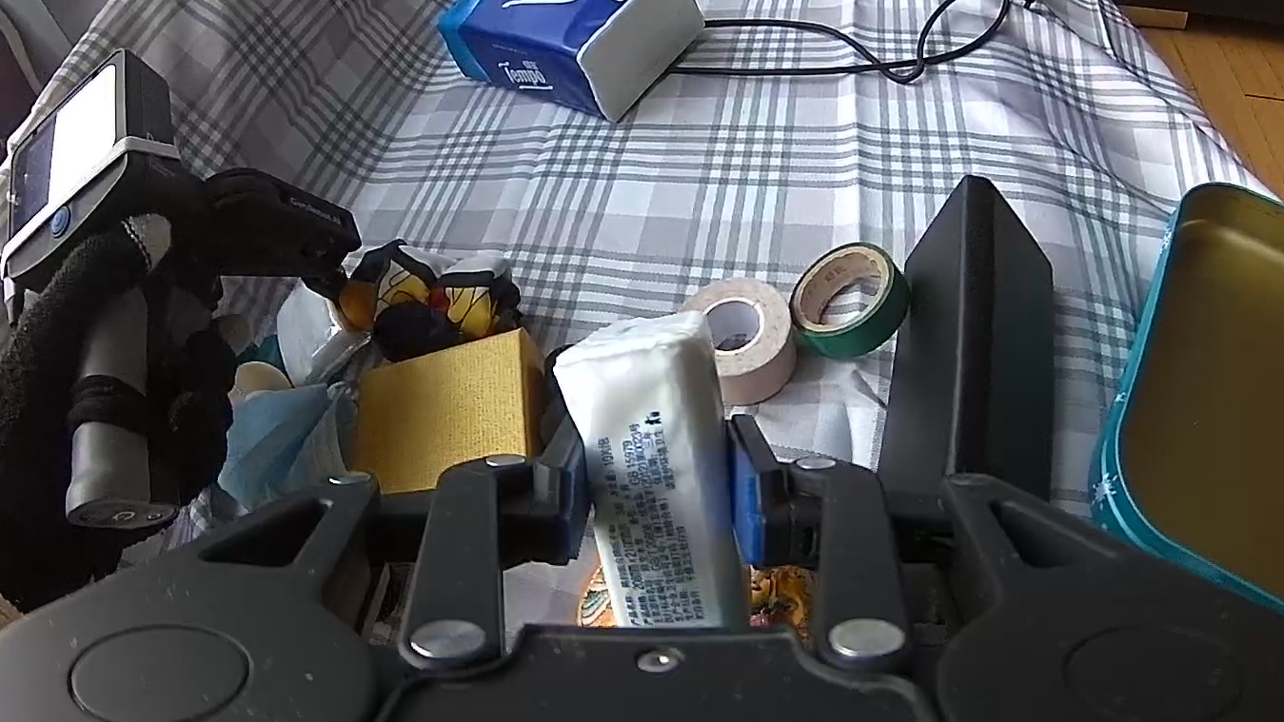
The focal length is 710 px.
Question: Measuring how far the green tape roll at pixel x=846, y=264 is from the white tissue packet at pixel x=641, y=384, with the tape's end hooked on the white tissue packet at pixel x=641, y=384, which way does the tape run across the photo: left or right?
A. left B. right
Answer: B.

Question: A robot must accept the correct claim about distance to the camera. Which does it accept: the white tissue packet at pixel x=641, y=384 is nearer or the beige tape roll at pixel x=746, y=316 is nearer?
A. the beige tape roll is nearer B. the white tissue packet is nearer
Answer: B.

Question: To hide the part of the teal tin at pixel x=1254, y=458, which half of the photo should you cover, the left or right?
A. right B. left
Answer: A.

